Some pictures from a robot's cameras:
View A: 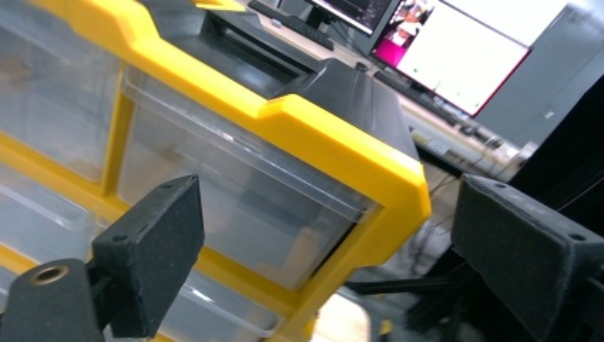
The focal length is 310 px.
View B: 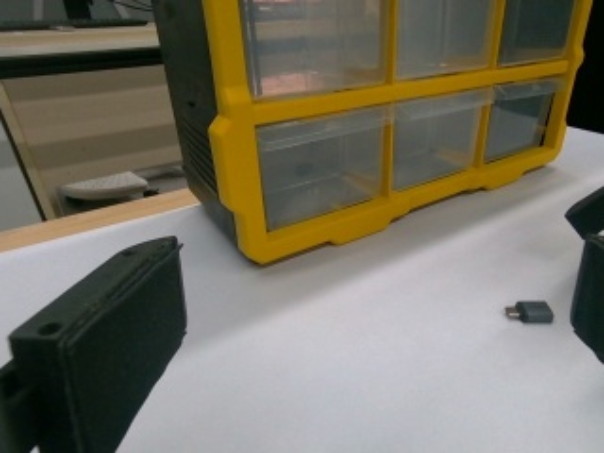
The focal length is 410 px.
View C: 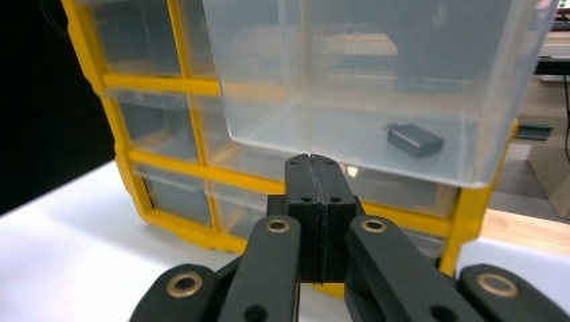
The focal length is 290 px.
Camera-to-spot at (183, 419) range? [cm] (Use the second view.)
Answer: 20.3
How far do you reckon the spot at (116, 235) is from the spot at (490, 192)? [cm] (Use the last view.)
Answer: 43.8
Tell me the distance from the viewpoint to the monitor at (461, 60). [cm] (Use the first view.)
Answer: 144.7
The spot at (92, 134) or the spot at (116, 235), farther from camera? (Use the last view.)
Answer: spot at (92, 134)
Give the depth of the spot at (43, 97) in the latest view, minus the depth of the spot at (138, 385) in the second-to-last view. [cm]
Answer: 109.9
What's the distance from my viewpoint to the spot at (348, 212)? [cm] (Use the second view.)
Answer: 33.4
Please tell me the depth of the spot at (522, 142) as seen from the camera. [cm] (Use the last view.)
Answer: 123.6
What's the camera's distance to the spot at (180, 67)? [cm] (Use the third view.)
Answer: 27.3
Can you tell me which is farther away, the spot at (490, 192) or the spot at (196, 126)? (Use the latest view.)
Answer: spot at (196, 126)
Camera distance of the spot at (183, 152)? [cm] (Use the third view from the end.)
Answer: 14.6
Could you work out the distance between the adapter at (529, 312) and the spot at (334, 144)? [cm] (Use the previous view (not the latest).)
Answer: 17.6
